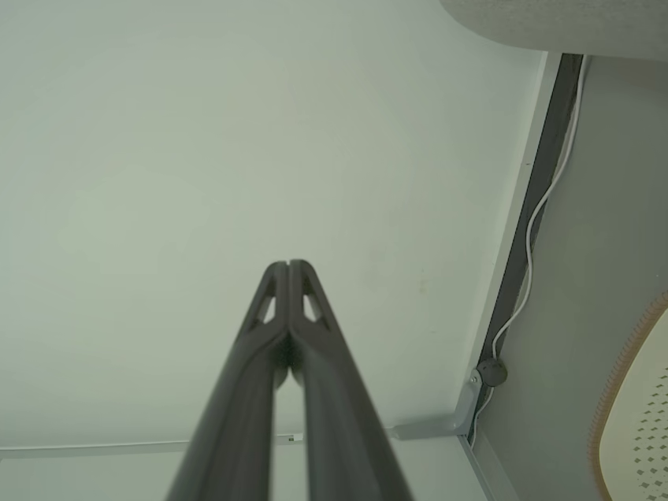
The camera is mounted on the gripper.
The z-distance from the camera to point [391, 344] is 0.851 meters.
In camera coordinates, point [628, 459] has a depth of 0.473 meters.
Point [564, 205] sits 0.688 meters from the camera.
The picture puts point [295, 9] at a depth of 0.517 meters.
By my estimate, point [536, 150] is 0.678 meters from the camera.
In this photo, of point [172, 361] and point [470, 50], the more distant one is point [172, 361].
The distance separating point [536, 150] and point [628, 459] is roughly 0.447 meters.
